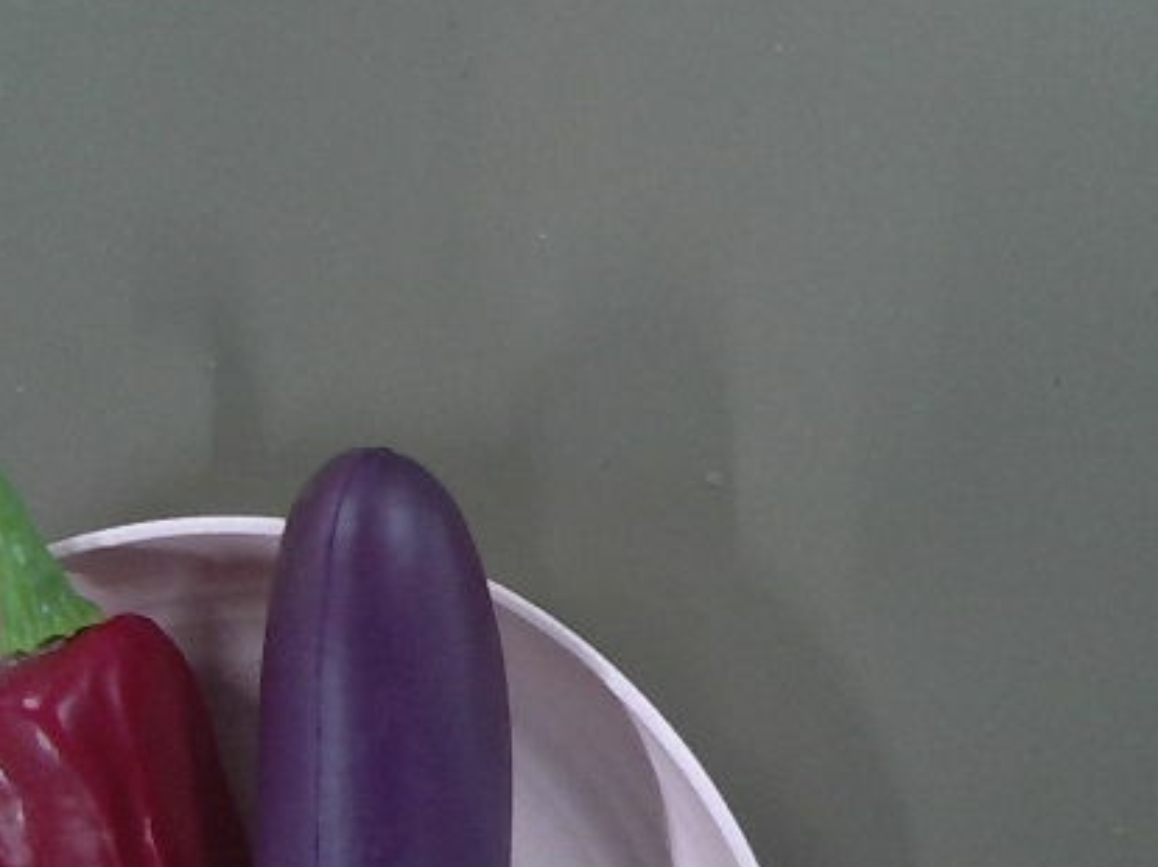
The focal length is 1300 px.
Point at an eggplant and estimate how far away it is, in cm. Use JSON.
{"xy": [387, 762], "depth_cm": 18.9}
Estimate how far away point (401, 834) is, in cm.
18.9
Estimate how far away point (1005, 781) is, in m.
0.24
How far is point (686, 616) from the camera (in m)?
0.25
